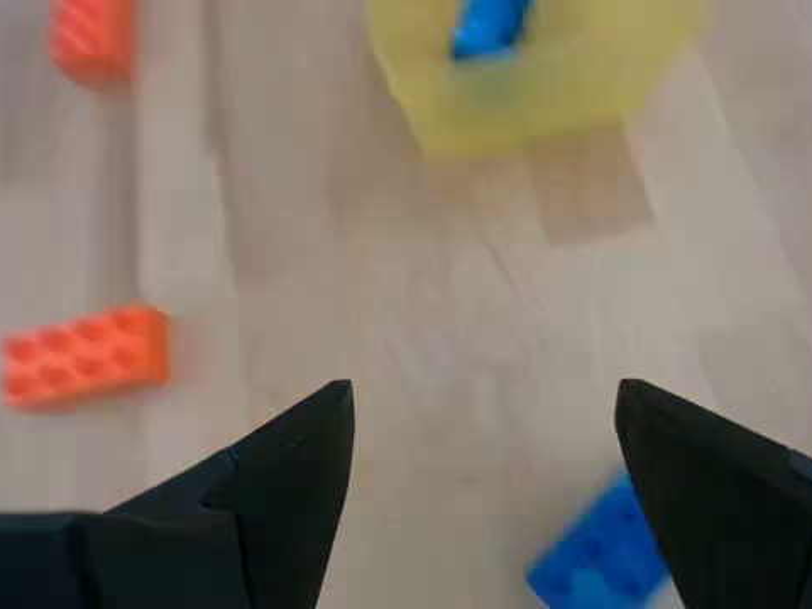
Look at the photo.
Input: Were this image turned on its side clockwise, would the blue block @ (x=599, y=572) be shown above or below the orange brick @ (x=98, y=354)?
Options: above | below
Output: below
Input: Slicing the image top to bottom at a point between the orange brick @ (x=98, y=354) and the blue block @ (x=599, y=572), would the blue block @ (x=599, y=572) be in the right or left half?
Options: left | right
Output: right
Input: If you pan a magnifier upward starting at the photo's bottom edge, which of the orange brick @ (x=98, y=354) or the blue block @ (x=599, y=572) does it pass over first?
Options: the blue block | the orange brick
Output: the blue block
